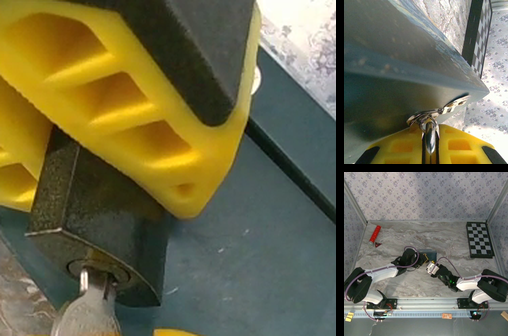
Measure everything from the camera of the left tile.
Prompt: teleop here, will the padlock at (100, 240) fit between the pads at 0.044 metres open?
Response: Yep.

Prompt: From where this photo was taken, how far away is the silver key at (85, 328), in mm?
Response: 86 millimetres.

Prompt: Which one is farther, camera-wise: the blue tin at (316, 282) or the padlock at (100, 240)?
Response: The blue tin.

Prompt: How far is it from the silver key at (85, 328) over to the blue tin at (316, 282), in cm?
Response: 5.7 centimetres.

